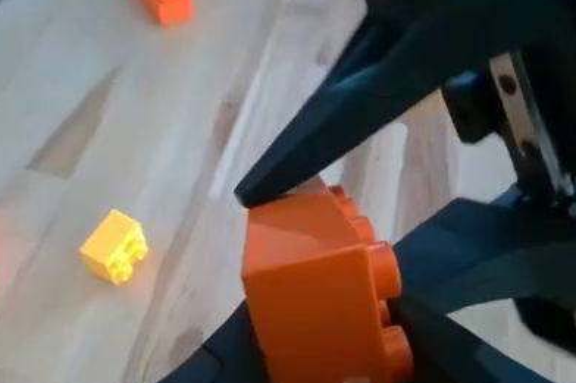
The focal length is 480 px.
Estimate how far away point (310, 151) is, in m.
0.111
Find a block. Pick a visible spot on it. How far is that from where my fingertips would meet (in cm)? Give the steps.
Where the fingertips would meet: pixel (328, 305), depth ≈ 10.9 cm
Block: pixel (115, 250), depth ≈ 27.4 cm
Forward = object depth − fingertip depth = 27.4 − 10.9 = 16.5 cm
Right of the fingertips ≈ -10.7 cm
Down from the fingertips ≈ -0.4 cm
Total distance = √(forward² + right² + down²) = √(16.5² + (-10.7)² + (-0.4)²) = 19.7 cm
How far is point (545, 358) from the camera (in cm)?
30.7
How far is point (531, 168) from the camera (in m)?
0.129
